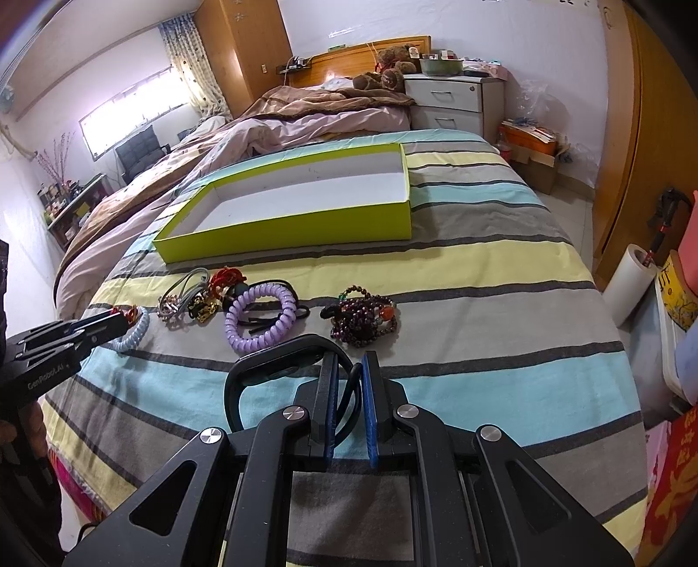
the spot at pixel 249,319 vs the spot at pixel 500,172 farther: the spot at pixel 500,172
the spot at pixel 304,307 or the spot at pixel 480,96 farther away: the spot at pixel 480,96
depth at the spot at pixel 152,130: 1749 millimeters
the spot at pixel 470,147 distance from viewpoint: 322 millimeters
measured depth of the spot at pixel 447,117: 995 millimeters
